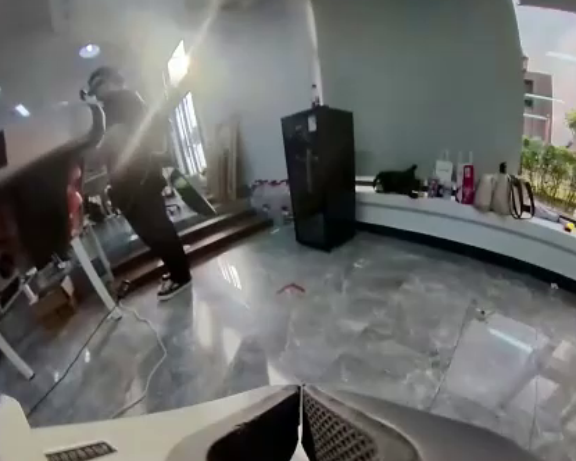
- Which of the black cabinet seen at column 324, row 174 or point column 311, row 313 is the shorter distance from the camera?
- point column 311, row 313
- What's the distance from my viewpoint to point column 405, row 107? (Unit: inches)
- 63.5 in
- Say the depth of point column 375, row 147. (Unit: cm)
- 192.8 cm
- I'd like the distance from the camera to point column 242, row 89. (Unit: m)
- 2.820 m
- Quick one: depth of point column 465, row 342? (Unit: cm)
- 69.8 cm
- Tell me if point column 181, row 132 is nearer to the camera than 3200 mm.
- no
